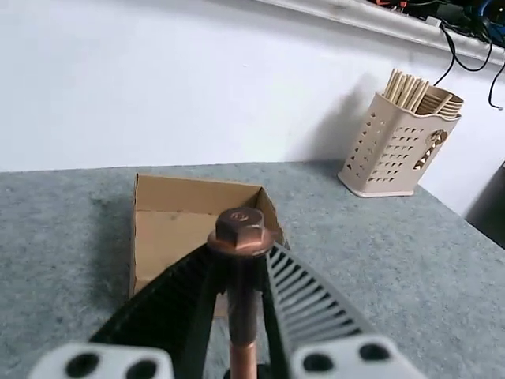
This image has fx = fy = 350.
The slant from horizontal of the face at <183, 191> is 90 deg.
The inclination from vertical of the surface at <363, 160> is 1 deg.
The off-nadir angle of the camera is 58 deg.
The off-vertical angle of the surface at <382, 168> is 0 deg.
